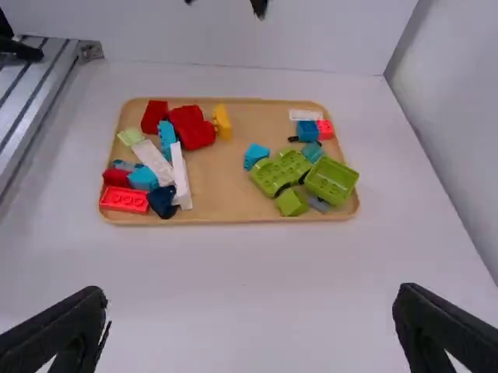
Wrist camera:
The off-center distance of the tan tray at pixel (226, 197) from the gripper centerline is 3.8 centimeters left.
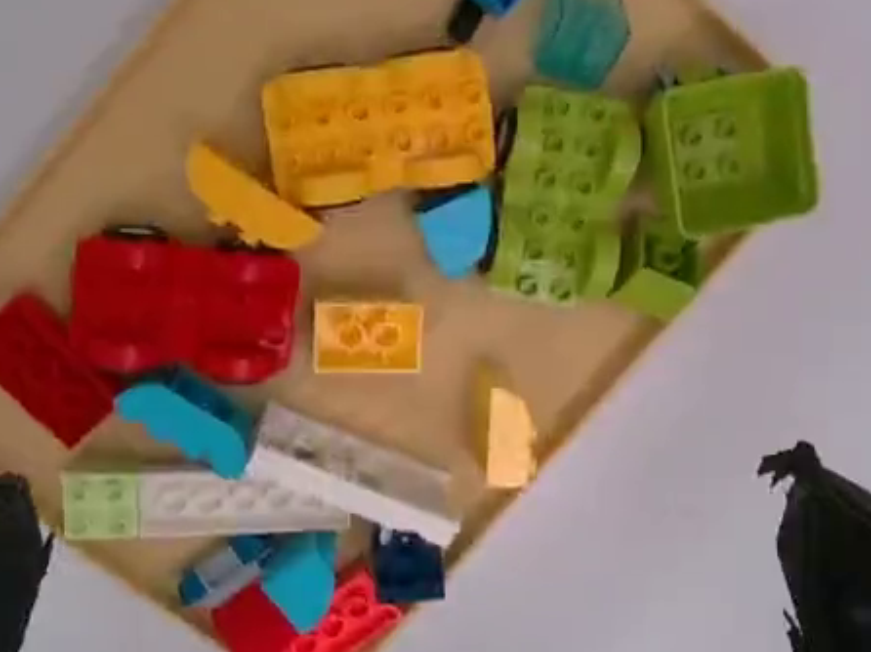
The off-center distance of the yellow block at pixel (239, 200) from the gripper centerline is 7.0 centimeters left.
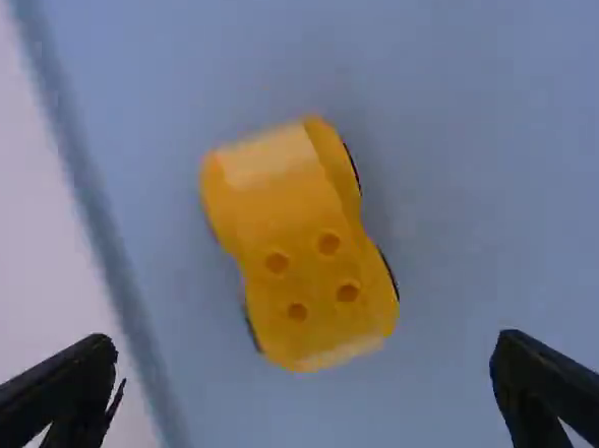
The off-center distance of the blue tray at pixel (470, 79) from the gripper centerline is 6.9 centimeters right.
